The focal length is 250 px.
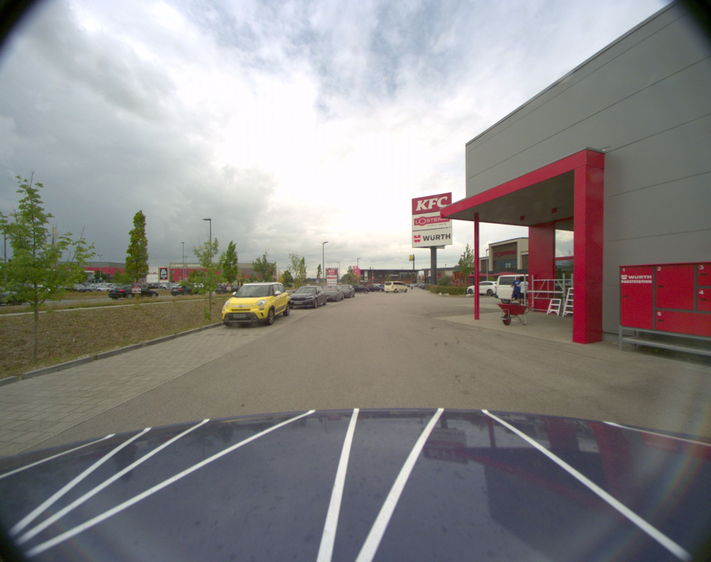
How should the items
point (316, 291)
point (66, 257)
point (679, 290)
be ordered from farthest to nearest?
point (316, 291), point (66, 257), point (679, 290)

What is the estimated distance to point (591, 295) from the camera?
555cm

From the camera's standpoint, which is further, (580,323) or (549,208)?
(549,208)

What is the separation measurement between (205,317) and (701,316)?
1872cm

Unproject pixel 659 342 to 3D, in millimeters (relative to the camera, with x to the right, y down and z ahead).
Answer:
(5364, 1037, 4432)

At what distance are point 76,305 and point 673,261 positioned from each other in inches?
1098

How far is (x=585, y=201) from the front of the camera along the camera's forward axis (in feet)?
17.8

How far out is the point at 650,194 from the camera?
16.2 ft

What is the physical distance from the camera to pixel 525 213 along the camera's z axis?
8.91 m

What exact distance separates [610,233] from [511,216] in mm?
4147

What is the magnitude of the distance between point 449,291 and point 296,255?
20223mm

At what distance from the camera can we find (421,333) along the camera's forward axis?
25.7ft

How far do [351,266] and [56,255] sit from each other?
48480mm

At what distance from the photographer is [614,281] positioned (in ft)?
18.1

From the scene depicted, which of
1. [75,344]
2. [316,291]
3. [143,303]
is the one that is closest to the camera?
[75,344]

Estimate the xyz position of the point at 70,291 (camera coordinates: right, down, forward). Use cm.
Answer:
(-981, 27, 854)

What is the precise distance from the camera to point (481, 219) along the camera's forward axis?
9947 millimetres

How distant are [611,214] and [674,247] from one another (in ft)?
4.09

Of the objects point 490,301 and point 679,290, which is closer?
point 679,290

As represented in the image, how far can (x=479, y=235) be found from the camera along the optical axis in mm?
9380

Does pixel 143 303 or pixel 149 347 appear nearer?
pixel 149 347

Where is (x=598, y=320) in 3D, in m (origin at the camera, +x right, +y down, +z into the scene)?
(5.49, 0.83, 5.66)

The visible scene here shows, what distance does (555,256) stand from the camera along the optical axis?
420 inches
